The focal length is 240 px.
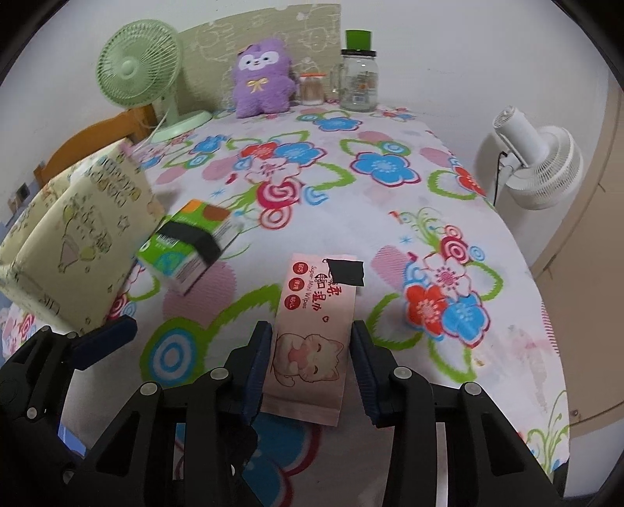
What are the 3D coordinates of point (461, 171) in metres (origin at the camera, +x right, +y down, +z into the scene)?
(0.202, -0.128, 0.255)

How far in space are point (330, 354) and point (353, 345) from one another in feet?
0.043

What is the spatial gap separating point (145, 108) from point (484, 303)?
862 millimetres

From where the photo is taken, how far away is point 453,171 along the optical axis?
25.2cm

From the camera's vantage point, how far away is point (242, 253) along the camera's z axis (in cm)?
17.8

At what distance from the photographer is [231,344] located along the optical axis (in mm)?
133

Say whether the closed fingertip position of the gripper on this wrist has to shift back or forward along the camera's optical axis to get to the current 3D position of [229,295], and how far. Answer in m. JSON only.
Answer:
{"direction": "forward", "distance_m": 0.026}

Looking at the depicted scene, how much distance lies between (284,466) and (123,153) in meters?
0.255

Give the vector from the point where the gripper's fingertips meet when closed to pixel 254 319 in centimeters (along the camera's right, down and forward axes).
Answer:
(-3.6, -0.4, 1.4)

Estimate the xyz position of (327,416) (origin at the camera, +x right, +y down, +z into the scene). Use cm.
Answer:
(0.8, 7.2, 9.9)

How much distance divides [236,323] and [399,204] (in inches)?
6.68

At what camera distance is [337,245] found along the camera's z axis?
177 millimetres

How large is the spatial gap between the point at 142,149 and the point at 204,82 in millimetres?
259

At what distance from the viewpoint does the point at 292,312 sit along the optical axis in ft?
0.405

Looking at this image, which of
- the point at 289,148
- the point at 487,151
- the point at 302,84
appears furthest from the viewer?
the point at 487,151

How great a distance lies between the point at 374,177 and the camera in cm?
23.7

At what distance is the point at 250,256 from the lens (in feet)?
0.577

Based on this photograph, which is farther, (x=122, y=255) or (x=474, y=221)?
(x=474, y=221)

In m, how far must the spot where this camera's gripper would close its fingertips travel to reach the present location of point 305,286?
0.026

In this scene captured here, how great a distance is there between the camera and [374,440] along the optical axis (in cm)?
9.4

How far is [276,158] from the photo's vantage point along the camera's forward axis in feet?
0.907

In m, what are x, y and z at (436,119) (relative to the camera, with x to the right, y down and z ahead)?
(0.355, -0.415, 0.509)

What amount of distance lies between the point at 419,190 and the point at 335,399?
211 mm

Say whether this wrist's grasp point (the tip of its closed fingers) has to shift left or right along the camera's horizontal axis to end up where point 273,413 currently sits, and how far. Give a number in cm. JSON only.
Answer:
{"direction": "left", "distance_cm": 1.9}

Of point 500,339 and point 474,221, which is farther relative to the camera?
point 474,221

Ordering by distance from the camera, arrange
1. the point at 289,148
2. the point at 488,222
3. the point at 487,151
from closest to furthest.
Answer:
the point at 488,222, the point at 289,148, the point at 487,151

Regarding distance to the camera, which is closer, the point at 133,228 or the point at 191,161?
the point at 133,228
